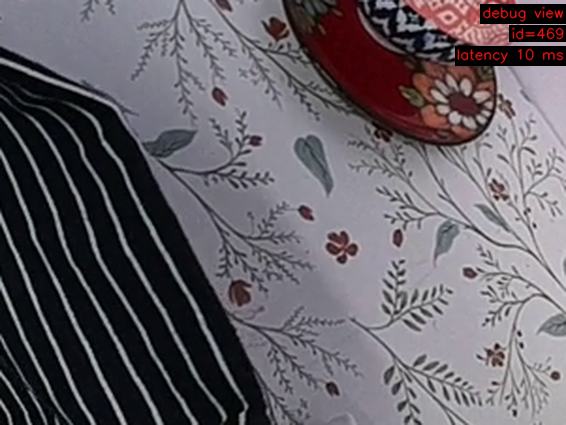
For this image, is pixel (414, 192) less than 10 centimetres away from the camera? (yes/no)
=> No
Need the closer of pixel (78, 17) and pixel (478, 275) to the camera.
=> Pixel (78, 17)
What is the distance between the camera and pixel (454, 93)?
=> 38.4 centimetres
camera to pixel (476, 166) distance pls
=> 37.9 centimetres
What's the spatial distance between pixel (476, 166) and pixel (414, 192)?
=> 6.2 centimetres
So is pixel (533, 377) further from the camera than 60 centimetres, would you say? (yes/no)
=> No
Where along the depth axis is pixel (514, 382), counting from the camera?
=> 32.4 centimetres
